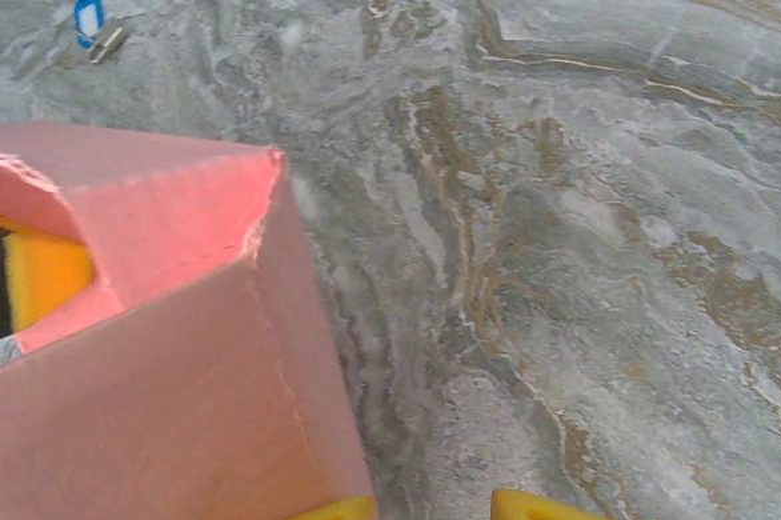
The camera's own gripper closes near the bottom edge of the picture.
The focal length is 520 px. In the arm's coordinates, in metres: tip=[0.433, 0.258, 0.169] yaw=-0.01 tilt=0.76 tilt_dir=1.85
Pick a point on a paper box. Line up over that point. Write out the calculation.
Paper box: at (173, 400)
Going straight down, the gripper lands at: (518, 487)
Gap right in the image ≈ -0.025 m
Gap up in the image ≈ 0.018 m
Image right, in the arm's axes = (cos(yaw), sin(yaw)) = (cos(-0.01), sin(-0.01)) = (1.000, -0.010)
Image up, in the arm's axes = (-sin(yaw), cos(yaw)) = (0.010, 1.000)
Move = gap right × image right + gap up × image up = -0.025 × (1.000, -0.010) + 0.018 × (0.010, 1.000) = (-0.025, 0.018) m
New position = tip + move = (0.433, 0.258) + (-0.025, 0.018) = (0.408, 0.276) m
Distance to move = √((-0.025)² + 0.018²) = 0.031 m
Lined up before moving (within 0.02 m)? 0.031 ≥ 0.02, so no
